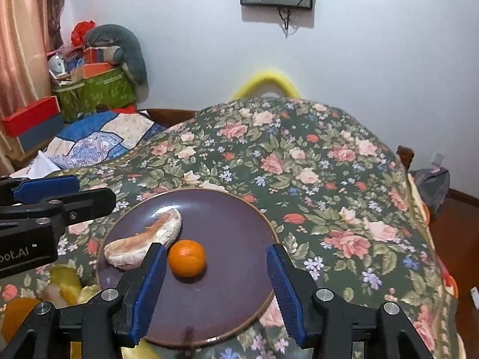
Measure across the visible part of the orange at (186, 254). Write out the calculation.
Physical size ~ 3.7 cm
Opposite edges: (186, 239), (186, 277)
Size in the image = 277 - 239 = 38 px
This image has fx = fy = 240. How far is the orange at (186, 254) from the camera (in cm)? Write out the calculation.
Distance from the camera = focal length * physical size / size in the image = 240 * 3.7 / 38 = 23.4 cm
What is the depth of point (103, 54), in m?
1.31
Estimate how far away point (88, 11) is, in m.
1.31
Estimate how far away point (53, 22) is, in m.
1.21
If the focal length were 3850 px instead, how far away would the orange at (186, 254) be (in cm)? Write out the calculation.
Distance from the camera = focal length * physical size / size in the image = 3850 * 3.7 / 38 = 374.9 cm
